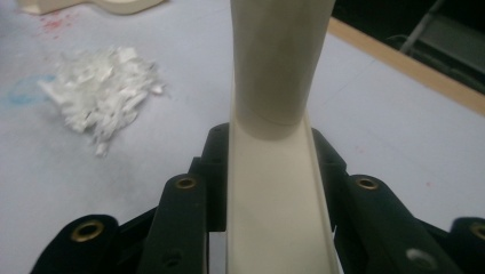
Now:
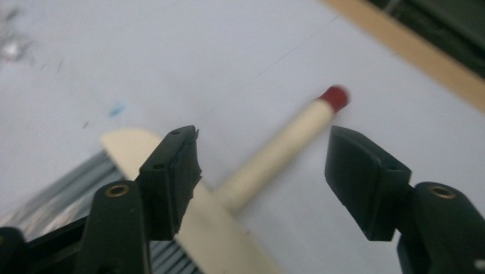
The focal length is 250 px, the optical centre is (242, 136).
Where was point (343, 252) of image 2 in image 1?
hidden
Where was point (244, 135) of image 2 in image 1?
hidden
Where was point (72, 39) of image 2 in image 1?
[191, 81]
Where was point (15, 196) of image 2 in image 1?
hidden
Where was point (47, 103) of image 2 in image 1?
[184, 123]
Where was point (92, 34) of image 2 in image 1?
[203, 78]
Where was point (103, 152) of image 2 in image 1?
hidden
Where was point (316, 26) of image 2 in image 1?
[359, 67]
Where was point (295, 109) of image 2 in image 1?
[356, 127]
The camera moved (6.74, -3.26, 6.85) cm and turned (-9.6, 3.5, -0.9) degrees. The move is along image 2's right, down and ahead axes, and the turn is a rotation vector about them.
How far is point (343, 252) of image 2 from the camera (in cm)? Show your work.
Match in image 1: hidden, so can't triangulate
Depth by eye ≈ 17.1 cm
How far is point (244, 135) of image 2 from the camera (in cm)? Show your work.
Match in image 1: hidden, so can't triangulate
Depth by eye ≈ 19.8 cm
